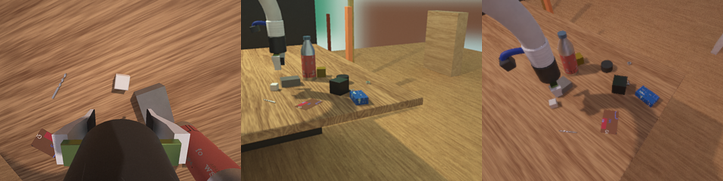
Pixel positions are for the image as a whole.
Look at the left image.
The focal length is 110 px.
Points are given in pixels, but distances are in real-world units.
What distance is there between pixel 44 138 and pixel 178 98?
0.992 feet

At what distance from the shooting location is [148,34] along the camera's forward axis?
0.667 ft

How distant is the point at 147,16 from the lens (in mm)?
196

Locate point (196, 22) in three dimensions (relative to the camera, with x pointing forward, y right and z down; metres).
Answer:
(0.200, 0.132, -0.118)

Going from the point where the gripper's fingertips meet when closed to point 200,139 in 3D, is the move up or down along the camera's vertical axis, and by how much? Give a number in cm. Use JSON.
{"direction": "down", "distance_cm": 4.9}

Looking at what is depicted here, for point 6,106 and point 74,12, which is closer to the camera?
point 74,12

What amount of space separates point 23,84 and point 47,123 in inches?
3.55

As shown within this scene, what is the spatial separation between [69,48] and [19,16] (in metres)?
0.094

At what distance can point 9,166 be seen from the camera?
1.243m

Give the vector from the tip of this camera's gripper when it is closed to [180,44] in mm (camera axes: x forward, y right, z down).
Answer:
(65, 109, -116)

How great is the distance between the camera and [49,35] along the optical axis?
20.1cm

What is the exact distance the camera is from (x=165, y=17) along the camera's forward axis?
19.7cm

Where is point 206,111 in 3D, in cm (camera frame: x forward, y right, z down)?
(24.4, 18.3, 4.4)

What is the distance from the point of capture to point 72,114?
0.241 metres

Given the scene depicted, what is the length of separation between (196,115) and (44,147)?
1.128 feet

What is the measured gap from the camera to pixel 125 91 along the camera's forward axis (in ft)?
0.754

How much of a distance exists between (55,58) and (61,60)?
0.011 metres

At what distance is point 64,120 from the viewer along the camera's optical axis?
9.62 inches

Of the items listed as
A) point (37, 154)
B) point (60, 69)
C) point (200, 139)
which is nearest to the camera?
point (200, 139)

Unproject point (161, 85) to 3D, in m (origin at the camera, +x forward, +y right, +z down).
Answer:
(0.205, 0.074, -0.008)

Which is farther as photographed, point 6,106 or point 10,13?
point 6,106

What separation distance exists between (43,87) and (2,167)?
1.739 metres

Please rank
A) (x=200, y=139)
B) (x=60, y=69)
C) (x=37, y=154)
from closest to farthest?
(x=200, y=139), (x=60, y=69), (x=37, y=154)

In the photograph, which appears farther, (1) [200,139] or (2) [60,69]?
(2) [60,69]

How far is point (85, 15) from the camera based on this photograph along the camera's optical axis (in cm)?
19.4

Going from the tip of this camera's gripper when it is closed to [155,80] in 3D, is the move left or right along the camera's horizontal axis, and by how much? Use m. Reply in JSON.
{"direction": "right", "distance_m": 0.068}

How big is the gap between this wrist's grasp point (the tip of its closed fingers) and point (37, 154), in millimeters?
256
